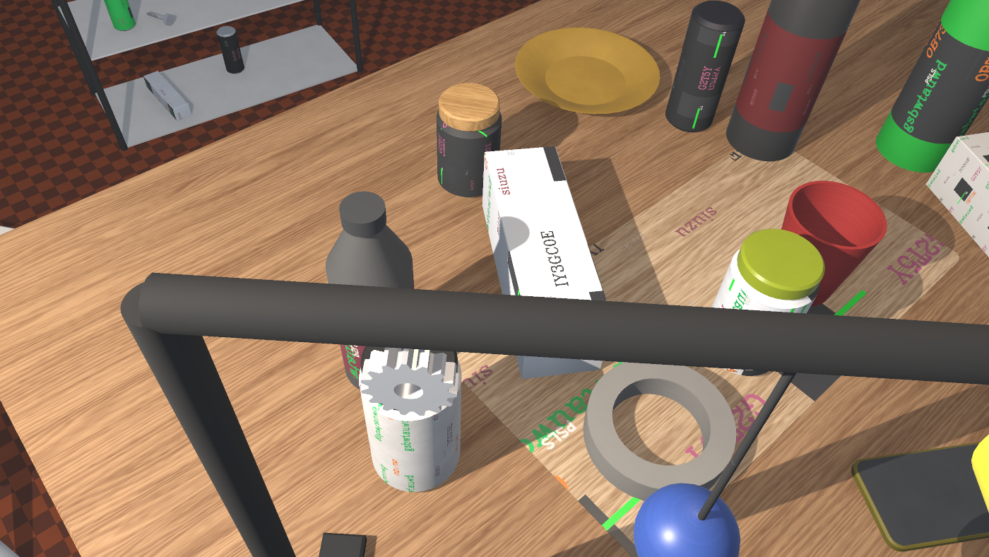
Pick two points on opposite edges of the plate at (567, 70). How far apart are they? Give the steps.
Actual size ≈ 16.7 cm
Edge pixels: (516, 70), (658, 70)
Size in pixels = 658 − 516 = 142 px
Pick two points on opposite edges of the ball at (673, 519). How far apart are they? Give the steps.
Actual size ≈ 3.9 cm
Edge pixels: (635, 519), (735, 519)
Size in pixels = 735 − 635 = 100 px
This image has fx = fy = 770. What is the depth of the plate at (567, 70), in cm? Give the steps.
Distance = focal length × actual size ÷ size in pixels = 770 × 16.7 ÷ 142 = 90.6 cm
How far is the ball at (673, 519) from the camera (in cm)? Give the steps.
Distance = focal length × actual size ÷ size in pixels = 770 × 3.9 ÷ 100 = 30.0 cm
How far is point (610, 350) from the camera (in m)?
0.205
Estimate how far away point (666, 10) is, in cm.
102.0
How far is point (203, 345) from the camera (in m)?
0.229
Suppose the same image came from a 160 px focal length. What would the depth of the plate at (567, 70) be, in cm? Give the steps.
Distance = focal length × actual size ÷ size in pixels = 160 × 16.7 ÷ 142 = 18.8 cm
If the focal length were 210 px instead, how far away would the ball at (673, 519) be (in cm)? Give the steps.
Distance = focal length × actual size ÷ size in pixels = 210 × 3.9 ÷ 100 = 8.2 cm
